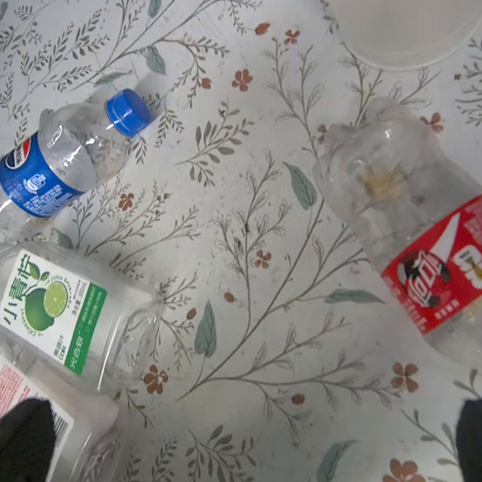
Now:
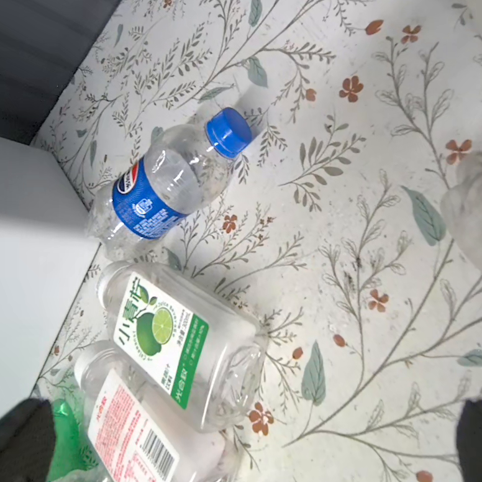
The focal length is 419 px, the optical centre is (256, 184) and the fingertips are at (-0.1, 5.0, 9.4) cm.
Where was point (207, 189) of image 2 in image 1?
[103, 169]
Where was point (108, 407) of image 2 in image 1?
out of view
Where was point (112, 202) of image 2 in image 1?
out of view
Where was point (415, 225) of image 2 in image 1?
[293, 193]
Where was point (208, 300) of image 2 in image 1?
[104, 271]
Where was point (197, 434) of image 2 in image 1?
[93, 397]
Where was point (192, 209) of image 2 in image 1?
[87, 187]
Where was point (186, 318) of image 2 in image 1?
[82, 288]
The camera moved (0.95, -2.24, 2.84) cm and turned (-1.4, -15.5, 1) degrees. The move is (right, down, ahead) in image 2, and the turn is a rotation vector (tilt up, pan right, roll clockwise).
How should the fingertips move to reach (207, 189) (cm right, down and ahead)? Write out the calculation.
Same point in image 1: (103, 169)
Lens distortion: small
Corrected for the turn = (103, 169) rotated by (1.4, 15.5, -1) degrees = (222, 161)
Disparity in y = 161 − 189 = -28 px
Pixels from centre = 161 − 184 = -23 px
Depth = (focal length × move down − pixels from centre × move ahead) ÷ disparity = (419 × (-2.24) − (-23) × 2.84) ÷ (-28) = (-938.56 − (-65.32)) ÷ (-28) = -873.24 ÷ (-28) = 31.2 cm
Right of the camera = (x − centre x) × depth ÷ focal length = (207 − 256) × 31.2 ÷ 419 = -3.6 cm
Down from the camera = (y − centre y) × depth ÷ focal length = (189 − 184) × 31.2 ÷ 419 = 0.4 cm
From the fingertips = (right, down, depth) − fingertips = (-3.6, 0.4, 31.2) − (-0.1, 5.0, 9.4) = (-3.5, -4.6, 21.8) cm
Between the fingers? no
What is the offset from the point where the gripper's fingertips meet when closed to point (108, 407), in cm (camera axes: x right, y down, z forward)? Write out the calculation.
Same point in image 1: out of view, so can't triangulate
Estimated depth ≈ 29.7 cm
Right of the camera ≈ -10.5 cm
Down from the camera ≈ 14.9 cm
From the fingertips = (right, down, depth) − fingertips = (-10.5, 14.9, 29.7) − (-0.1, 5.0, 9.4) = (-10.4, 9.9, 20.3) cm
Between the fingers? no
